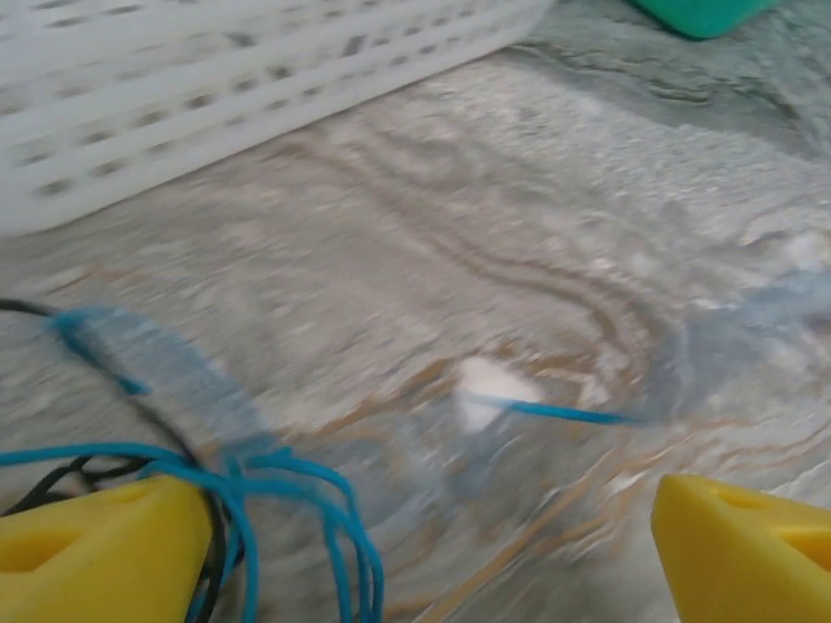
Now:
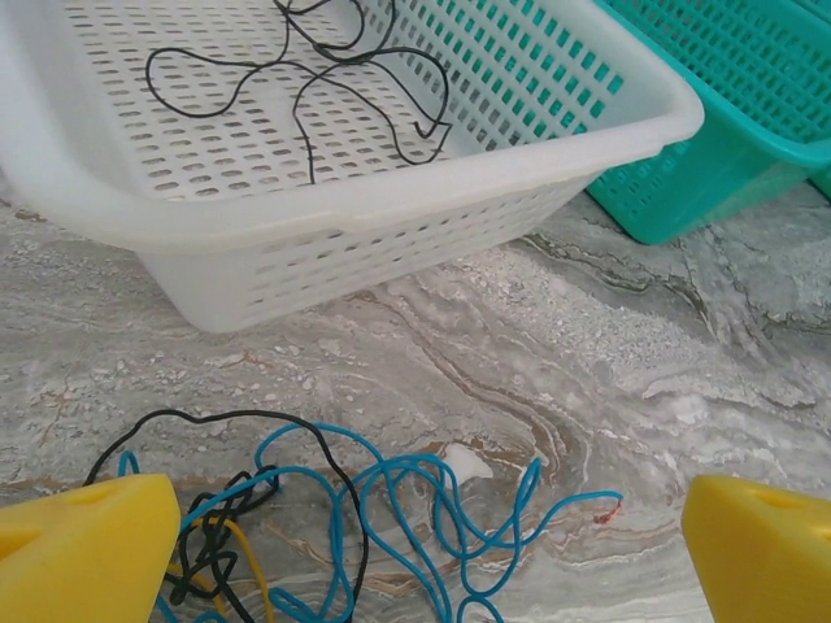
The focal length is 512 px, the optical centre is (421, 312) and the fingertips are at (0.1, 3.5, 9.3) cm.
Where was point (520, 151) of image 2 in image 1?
out of view
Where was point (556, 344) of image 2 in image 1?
[601, 186]
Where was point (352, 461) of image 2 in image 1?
[297, 415]
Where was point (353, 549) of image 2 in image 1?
[307, 576]
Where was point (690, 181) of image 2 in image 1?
out of view
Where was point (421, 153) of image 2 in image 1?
out of view
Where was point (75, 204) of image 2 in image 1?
out of view
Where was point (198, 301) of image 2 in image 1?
out of view
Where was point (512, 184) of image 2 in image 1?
out of view
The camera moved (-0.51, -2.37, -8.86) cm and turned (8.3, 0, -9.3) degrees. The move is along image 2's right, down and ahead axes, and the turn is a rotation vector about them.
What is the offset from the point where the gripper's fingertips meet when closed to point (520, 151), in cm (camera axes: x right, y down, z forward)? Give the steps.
Match in image 1: out of view, so can't triangulate
Depth by eye: about 16.3 cm
Right of the camera = (x - centre x) * depth / focal length = (520 - 421) * 16.3 / 512 = 3.2 cm
Down from the camera = (y - centre y) * depth / focal length = (151 - 312) * 16.3 / 512 = -5.1 cm
From the fingertips = (right, down, depth) - fingertips = (3.2, -5.1, 16.3) - (0.1, 3.5, 9.3) = (3.1, -8.6, 7.0) cm
Would the fingertips close on that exact spot? no
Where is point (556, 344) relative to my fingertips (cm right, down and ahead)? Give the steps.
Match in image 1: (601, 186)
Lens distortion: small
Corrected for the turn = (601, 186) rotated by (-8.3, 0, 9.3) degrees = (609, 292)
Disparity in x = 609 - 556 = 53 px
Pixels from centre = 609 - 421 = 188 px
Depth = (focal length * move right - pixels from centre * move ahead) / disparity = (512 * (-0.51) - 188 * (-8.86)) / 53 = (-261.12 - (-1665.68)) / 53 = 1404.56 / 53 = 26.5 cm
Right of the camera = (x - centre x) * depth / focal length = (556 - 421) * 26.5 / 512 = 7.0 cm
Down from the camera = (y - centre y) * depth / focal length = (344 - 312) * 26.5 / 512 = 1.7 cm
From the fingertips = (right, down, depth) - fingertips = (7.0, 1.7, 26.5) - (0.1, 3.5, 9.3) = (6.9, -1.8, 17.2) cm
Would the fingertips close on that exact spot? no
